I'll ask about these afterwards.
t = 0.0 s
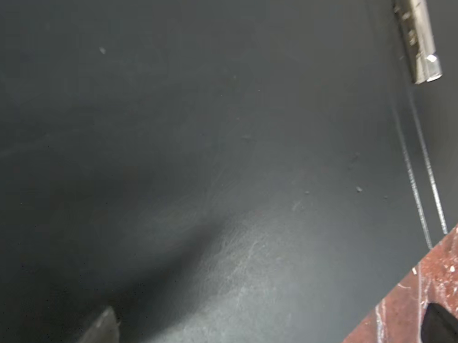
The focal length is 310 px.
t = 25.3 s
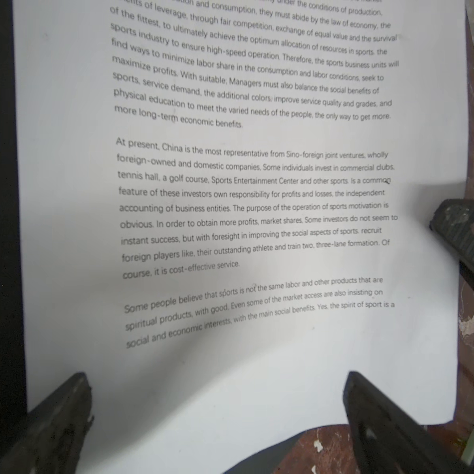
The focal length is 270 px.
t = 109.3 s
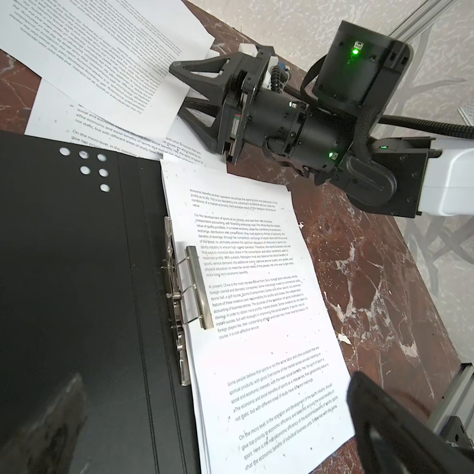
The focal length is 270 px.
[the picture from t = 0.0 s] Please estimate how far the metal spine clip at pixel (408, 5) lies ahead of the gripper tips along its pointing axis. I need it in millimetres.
around 166 mm
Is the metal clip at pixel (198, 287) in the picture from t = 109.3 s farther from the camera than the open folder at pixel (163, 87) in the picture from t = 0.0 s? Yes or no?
yes
